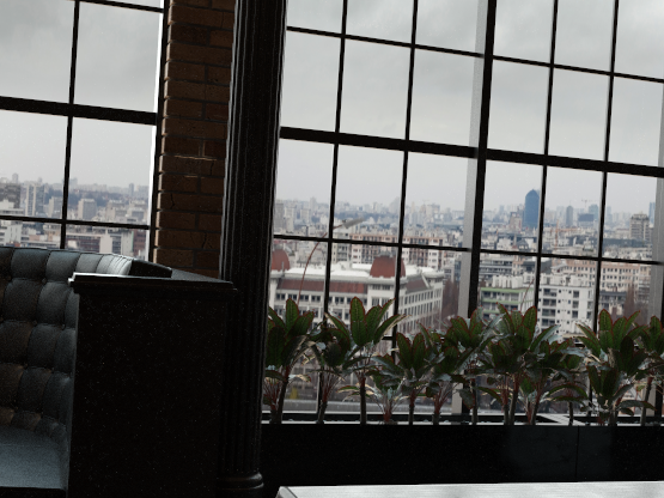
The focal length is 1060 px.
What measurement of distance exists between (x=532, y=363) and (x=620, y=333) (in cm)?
54

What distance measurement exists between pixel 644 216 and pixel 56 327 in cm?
346

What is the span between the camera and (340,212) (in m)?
5.64

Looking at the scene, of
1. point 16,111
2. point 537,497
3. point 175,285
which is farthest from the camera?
point 16,111

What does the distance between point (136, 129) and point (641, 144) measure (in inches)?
113

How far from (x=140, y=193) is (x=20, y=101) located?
2.27 feet

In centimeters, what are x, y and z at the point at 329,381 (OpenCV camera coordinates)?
(-1, 70, 563)

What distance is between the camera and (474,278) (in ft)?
18.9

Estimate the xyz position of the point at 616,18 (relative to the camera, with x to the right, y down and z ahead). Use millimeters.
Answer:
(1644, -1333, 6038)

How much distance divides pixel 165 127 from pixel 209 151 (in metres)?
0.23

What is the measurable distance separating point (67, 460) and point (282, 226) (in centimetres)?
227

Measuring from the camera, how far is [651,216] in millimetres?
6128

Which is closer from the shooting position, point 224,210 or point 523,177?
point 224,210

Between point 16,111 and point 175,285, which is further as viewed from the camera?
point 16,111

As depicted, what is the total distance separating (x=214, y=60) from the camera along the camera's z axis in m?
5.25

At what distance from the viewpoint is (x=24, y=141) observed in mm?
5236

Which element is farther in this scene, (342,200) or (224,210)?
(342,200)

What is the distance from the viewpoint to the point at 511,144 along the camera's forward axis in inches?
232

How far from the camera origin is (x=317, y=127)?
5601mm

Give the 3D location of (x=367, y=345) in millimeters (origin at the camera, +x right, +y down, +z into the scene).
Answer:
(181, 482, 5307)

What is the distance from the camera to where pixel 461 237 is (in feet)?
19.1

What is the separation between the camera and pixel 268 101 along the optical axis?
4.18 m

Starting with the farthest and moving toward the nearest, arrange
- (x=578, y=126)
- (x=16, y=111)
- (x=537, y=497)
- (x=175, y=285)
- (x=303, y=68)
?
(x=578, y=126)
(x=303, y=68)
(x=16, y=111)
(x=175, y=285)
(x=537, y=497)
